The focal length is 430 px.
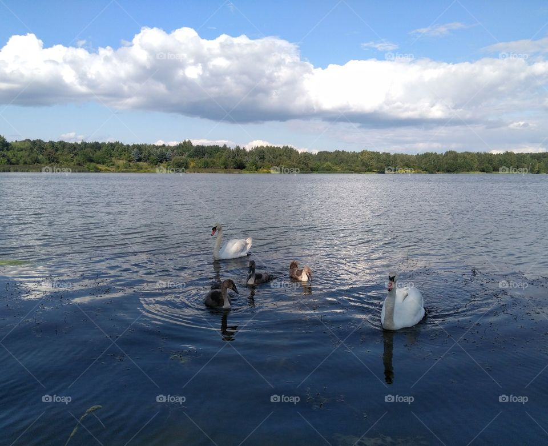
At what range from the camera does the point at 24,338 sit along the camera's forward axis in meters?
9.98

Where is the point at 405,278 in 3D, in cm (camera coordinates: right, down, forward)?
(467, 199, 1534)

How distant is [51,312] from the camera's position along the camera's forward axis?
11562 mm

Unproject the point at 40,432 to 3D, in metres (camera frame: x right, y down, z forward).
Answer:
(-3.66, 3.29, 6.77)

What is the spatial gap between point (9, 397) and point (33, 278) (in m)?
7.93

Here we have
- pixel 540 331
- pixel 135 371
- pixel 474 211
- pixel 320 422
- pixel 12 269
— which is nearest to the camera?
pixel 320 422

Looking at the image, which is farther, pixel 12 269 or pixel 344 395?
pixel 12 269

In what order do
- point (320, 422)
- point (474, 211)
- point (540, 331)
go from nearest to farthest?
1. point (320, 422)
2. point (540, 331)
3. point (474, 211)

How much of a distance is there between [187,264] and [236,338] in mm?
7697

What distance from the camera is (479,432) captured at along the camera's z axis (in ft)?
22.9

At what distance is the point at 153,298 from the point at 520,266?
14.1 m

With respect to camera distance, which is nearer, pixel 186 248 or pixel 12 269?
pixel 12 269

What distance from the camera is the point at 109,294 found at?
13109mm

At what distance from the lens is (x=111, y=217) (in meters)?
29.6

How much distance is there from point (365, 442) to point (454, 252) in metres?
15.2

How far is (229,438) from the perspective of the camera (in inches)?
264

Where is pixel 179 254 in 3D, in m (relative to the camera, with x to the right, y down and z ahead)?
(-4.18, 1.41, 19.11)

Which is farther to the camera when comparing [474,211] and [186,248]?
[474,211]

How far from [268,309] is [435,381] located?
5.13 meters

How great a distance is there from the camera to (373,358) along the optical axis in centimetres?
930

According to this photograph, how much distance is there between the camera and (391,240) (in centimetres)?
2297

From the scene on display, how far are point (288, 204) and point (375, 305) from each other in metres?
29.8

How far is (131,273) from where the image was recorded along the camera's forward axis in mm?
15617
